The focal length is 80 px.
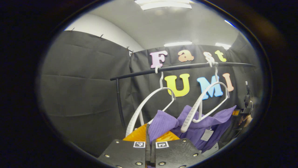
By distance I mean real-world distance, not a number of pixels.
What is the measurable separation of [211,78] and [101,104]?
1.338 metres

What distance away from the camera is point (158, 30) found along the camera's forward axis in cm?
168.1

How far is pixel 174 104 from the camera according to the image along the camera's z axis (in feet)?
2.524

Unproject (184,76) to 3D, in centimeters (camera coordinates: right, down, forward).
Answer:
(43.7, -12.3, 83.9)

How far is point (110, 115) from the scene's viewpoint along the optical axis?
692mm

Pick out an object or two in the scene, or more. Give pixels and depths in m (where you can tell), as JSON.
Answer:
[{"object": "garment", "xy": [163, 123]}, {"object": "rail", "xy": [182, 67], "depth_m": 0.243}]

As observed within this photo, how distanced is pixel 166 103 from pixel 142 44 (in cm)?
261.4

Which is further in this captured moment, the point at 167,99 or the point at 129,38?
the point at 129,38

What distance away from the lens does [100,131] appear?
51.4cm

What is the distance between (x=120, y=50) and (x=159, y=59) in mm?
664

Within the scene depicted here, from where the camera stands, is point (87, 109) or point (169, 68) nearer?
point (169, 68)

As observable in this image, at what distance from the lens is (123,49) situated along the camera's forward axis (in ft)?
3.592

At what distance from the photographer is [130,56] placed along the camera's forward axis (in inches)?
47.87

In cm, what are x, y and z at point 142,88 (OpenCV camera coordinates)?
(-9.3, 5.5, 99.3)

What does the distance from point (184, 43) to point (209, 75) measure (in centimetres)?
224.8

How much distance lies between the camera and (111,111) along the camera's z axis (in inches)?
28.51

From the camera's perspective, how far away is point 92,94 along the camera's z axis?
0.580 metres

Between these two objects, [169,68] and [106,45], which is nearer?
[169,68]
